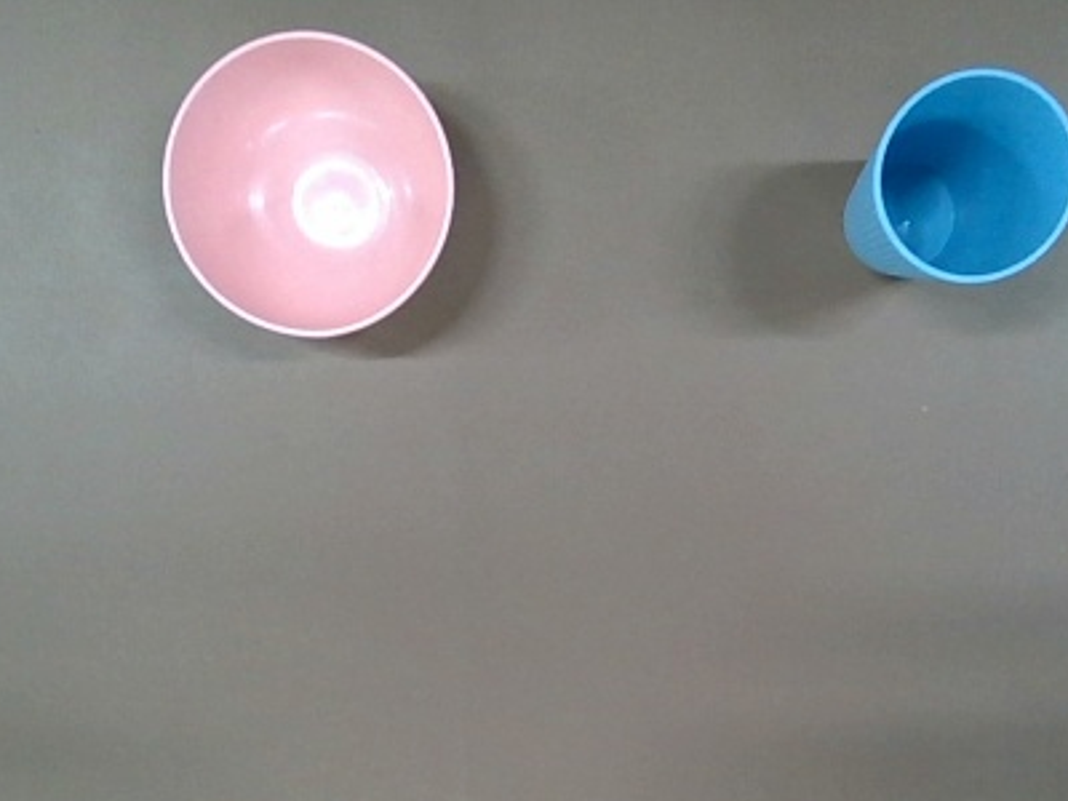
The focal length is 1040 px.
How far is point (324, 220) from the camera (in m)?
0.520
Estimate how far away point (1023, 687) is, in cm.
55.1
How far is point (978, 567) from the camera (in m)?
0.542
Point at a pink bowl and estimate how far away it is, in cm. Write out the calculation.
Location: (311, 177)
Endpoints: (241, 316), (374, 51)
Size in the image = sqrt((374 - 241)**2 + (316 - 51)**2) = 297 px
Actual size ~ 13.6 cm
Distance = focal length * actual size / size in the image = 1040 * 13.6 / 297 = 47.6 cm
